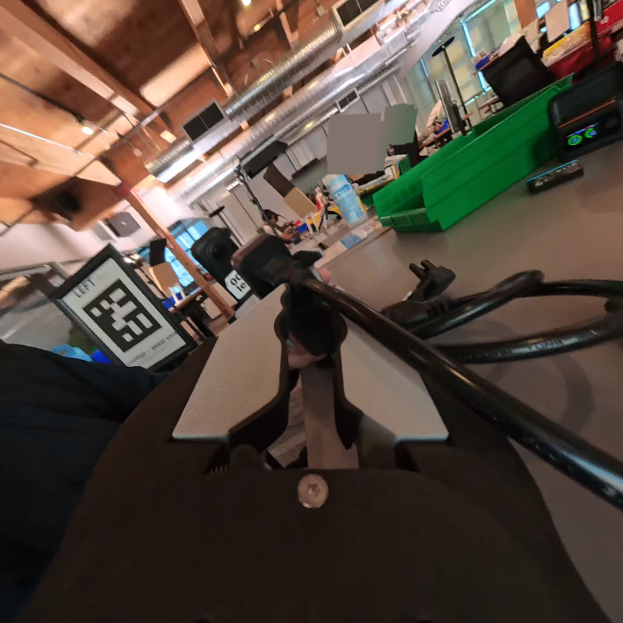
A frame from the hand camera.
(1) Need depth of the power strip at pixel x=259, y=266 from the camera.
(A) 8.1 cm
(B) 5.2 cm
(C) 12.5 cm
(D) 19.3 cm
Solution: D
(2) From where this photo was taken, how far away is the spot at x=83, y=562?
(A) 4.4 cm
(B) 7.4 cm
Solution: A
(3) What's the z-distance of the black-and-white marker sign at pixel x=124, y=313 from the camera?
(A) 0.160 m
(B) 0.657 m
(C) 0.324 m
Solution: B
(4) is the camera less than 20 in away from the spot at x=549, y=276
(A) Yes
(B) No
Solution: A
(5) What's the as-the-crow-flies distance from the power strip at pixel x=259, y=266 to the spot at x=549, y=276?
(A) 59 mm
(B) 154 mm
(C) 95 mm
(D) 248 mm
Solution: D
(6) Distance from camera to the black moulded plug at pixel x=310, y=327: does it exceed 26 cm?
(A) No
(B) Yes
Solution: A
